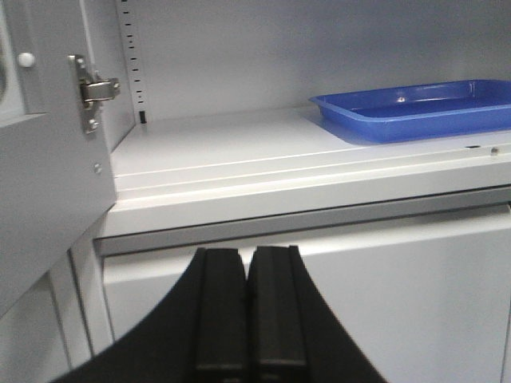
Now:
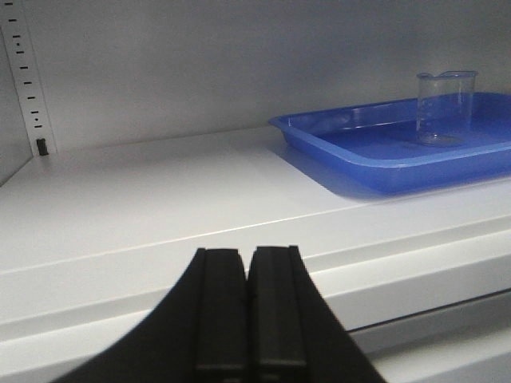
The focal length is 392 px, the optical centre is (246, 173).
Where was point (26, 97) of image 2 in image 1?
[134, 80]
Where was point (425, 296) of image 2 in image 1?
[387, 190]
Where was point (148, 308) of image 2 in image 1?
[229, 186]
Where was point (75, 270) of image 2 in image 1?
[186, 172]
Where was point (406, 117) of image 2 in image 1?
[424, 99]
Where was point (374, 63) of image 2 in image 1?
[404, 55]
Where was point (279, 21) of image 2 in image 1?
[324, 21]
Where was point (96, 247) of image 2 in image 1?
[195, 164]
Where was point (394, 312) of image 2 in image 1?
[368, 198]
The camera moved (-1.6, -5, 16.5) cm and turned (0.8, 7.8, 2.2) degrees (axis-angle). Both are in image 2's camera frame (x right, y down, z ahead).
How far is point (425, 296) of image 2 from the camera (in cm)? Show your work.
Same point in image 1: (387, 190)
Lens distortion: small
Without the rotation = (387, 190) rotated by (-0.8, -7.8, -2.2) degrees = (330, 191)
Shift in y = 191 - 296 = -105 px
Pixels from centre = 191 - 173 = 18 px
Depth = (focal length * move down - pixels from centre * move ahead) / shift = (392 * (-5) - 18 * 16.5) / (-105) = (-1960 - 297) / (-105) = -2257 / (-105) = 21.5 cm
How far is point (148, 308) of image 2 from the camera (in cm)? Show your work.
Same point in image 1: (229, 186)
Lens distortion: small
Without the rotation = (229, 186) rotated by (-0.8, -7.8, -2.2) degrees = (175, 193)
Shift in y = 193 - 308 = -115 px
Pixels from centre = 193 - 173 = 20 px
Depth = (focal length * move down - pixels from centre * move ahead) / shift = (392 * (-5) - 20 * 16.5) / (-115) = (-1960 - 330) / (-115) = -2290 / (-115) = 19.9 cm
